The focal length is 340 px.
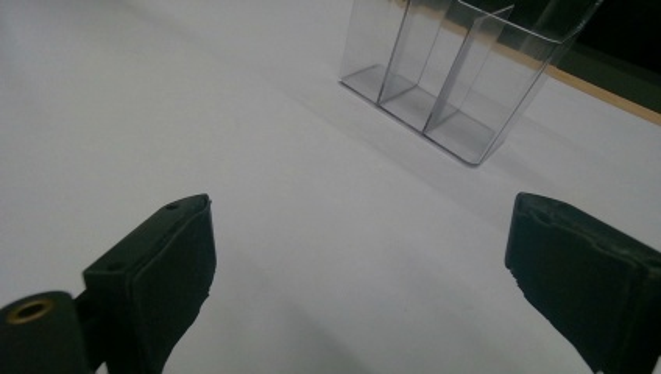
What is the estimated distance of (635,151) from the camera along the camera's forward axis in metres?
0.28

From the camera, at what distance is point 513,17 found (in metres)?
0.22

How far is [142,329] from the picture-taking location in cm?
5.9

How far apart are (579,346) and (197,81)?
0.25 meters

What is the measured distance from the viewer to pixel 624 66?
1.35 meters

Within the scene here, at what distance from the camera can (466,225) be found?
0.626 feet

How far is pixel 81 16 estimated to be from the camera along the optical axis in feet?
0.90

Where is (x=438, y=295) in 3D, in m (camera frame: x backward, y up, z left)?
(-0.158, -0.051, -0.051)

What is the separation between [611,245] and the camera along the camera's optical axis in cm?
6.4

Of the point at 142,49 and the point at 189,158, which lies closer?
the point at 189,158

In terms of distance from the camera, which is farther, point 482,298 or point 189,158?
point 189,158

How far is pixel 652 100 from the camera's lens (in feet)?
4.31

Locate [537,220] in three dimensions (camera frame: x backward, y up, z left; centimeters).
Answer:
(-8.0, -0.8, -4.9)

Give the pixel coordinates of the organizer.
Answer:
[459,86]

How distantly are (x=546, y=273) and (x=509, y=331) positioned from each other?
0.09 m

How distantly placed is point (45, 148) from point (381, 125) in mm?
199

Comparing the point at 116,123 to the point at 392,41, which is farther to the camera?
the point at 392,41

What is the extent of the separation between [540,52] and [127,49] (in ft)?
0.90
